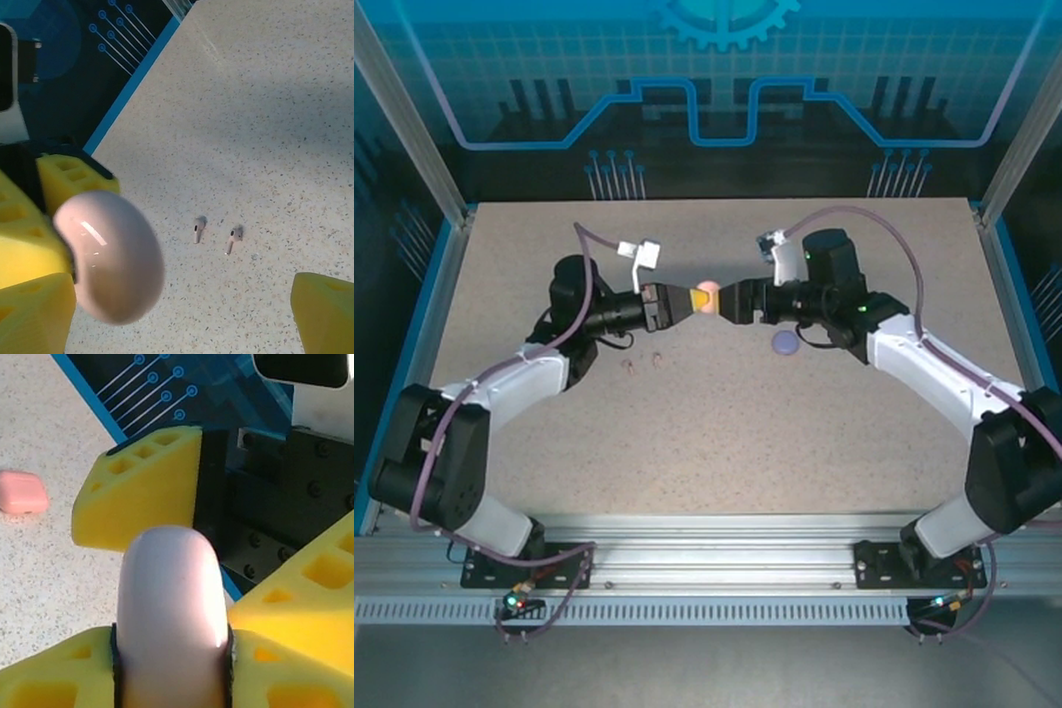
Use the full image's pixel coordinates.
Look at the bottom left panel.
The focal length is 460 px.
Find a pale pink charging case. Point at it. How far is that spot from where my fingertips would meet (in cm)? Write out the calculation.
Where the fingertips would meet: pixel (174, 656), depth ≈ 9.3 cm
Pale pink charging case: pixel (19, 493), depth ≈ 43.2 cm
Ahead = object depth - fingertip depth = 43.2 - 9.3 = 33.9 cm
Right of the fingertips ≈ -14.2 cm
Down from the fingertips ≈ -3.0 cm
Distance = √(ahead² + right² + down²) = √(33.9² + (-14.2)² + (-3.0)²) = 36.9 cm
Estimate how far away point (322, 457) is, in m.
0.167
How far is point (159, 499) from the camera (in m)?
0.177
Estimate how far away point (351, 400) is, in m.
0.165
